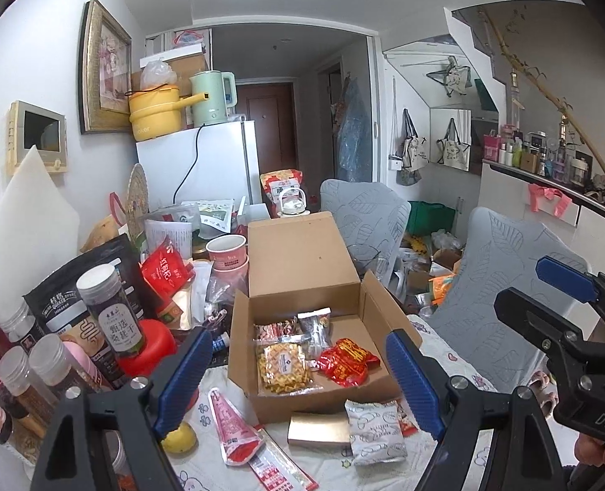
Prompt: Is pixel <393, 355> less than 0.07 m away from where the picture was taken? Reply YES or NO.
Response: NO

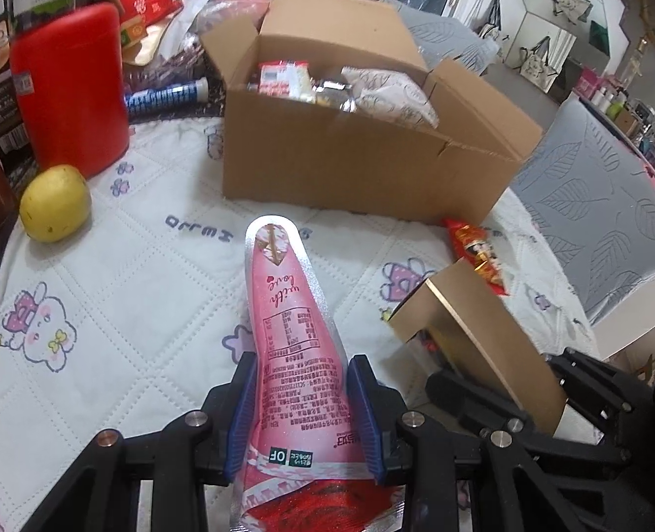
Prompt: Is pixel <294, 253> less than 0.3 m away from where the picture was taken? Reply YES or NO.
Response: YES

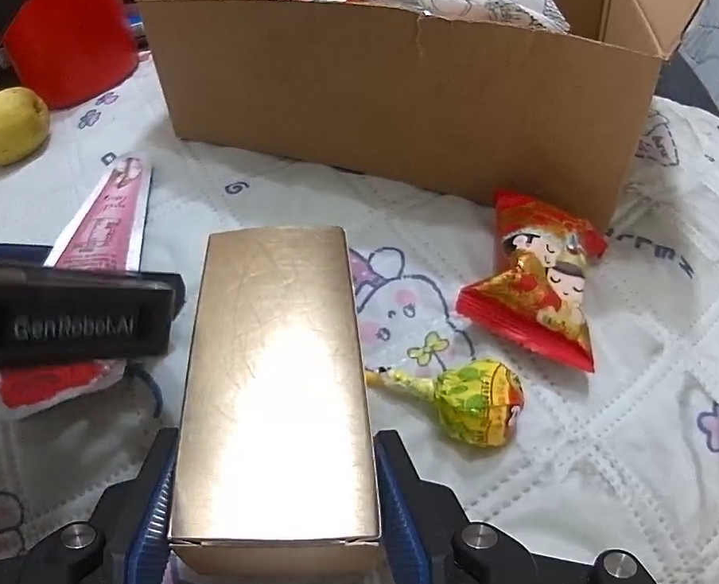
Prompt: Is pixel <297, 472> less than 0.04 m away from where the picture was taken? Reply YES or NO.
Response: NO

